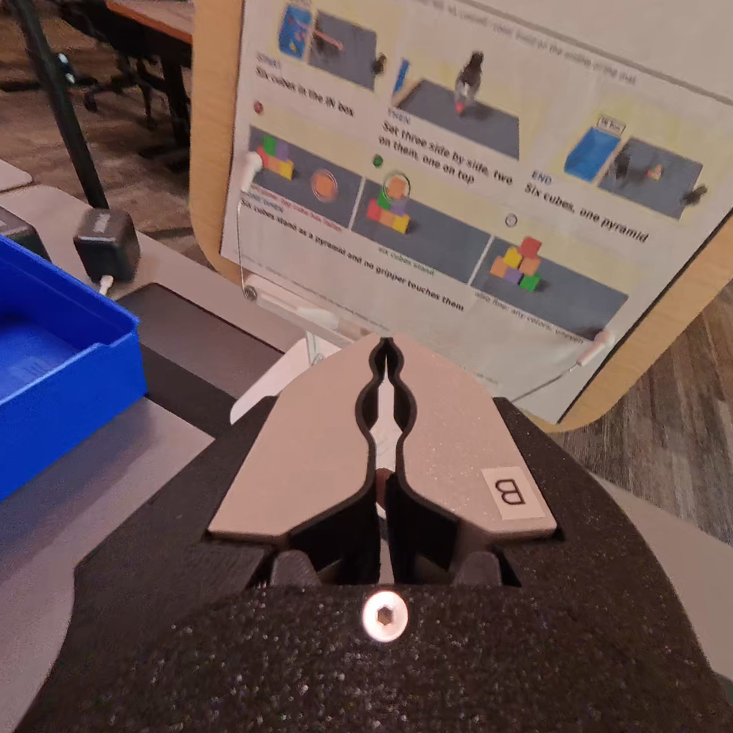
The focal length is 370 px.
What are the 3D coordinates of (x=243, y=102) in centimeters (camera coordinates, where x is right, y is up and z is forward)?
(-7.6, 16.7, 23.8)

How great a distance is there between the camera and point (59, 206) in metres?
0.559

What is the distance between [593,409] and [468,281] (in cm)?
12.2

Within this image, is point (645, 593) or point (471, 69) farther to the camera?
point (471, 69)

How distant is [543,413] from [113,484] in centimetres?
35.7

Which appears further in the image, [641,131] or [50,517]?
[50,517]

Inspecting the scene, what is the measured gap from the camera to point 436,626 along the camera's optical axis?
0.049m

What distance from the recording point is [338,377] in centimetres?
10.3

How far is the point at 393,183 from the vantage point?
0.727ft

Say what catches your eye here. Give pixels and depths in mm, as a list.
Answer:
- open tray (48, 350): 403 mm
- dark mat strip (200, 341): 451 mm

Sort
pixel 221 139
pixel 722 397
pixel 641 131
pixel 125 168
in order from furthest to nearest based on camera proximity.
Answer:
1. pixel 125 168
2. pixel 722 397
3. pixel 221 139
4. pixel 641 131

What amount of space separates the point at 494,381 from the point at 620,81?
0.173m

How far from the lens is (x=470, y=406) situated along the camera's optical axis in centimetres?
9.1

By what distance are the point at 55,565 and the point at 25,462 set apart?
0.082 meters

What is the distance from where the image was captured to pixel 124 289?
1.583ft

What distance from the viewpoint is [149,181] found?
195.8cm

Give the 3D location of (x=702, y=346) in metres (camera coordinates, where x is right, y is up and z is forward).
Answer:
(1.922, 0.115, 1.955)

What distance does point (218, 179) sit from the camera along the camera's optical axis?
271mm
